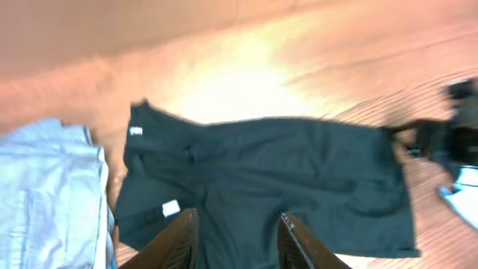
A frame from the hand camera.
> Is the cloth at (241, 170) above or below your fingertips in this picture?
above
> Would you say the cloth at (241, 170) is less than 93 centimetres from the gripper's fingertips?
yes
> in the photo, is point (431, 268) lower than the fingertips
yes
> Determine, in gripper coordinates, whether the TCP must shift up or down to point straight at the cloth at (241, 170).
down
